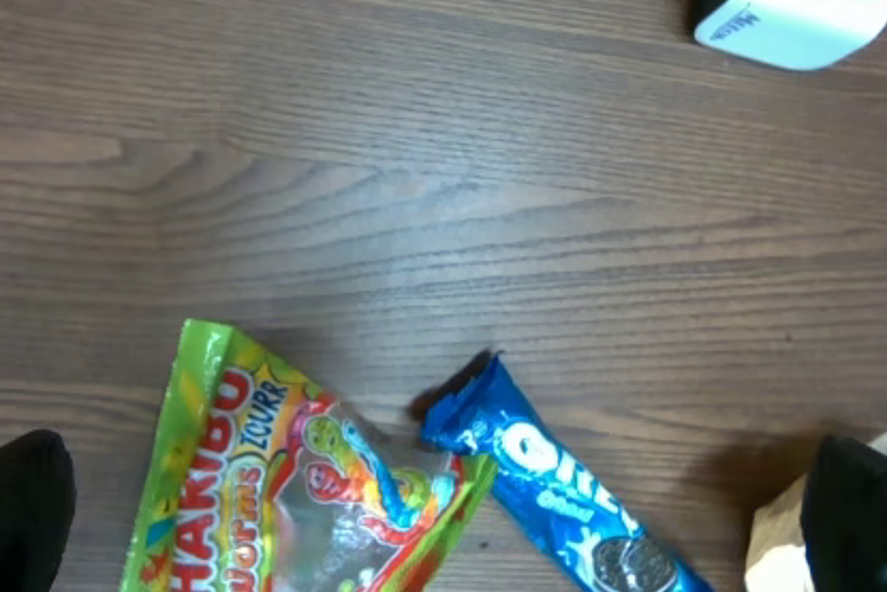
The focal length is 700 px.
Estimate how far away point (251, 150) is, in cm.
36.2
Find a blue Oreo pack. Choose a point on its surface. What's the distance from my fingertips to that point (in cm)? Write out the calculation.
Where the fingertips would meet: pixel (422, 473), depth ≈ 9.5 cm
Blue Oreo pack: pixel (623, 565), depth ≈ 35.4 cm
Ahead = object depth - fingertip depth = 35.4 - 9.5 = 25.9 cm
Right of the fingertips ≈ 10.0 cm
Down from the fingertips ≈ 13.9 cm
Total distance = sqrt(ahead^2 + right^2 + down^2) = sqrt(25.9^2 + 10.0^2 + 13.9^2) = 31.0 cm
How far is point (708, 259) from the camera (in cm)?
40.8
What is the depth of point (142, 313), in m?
0.35
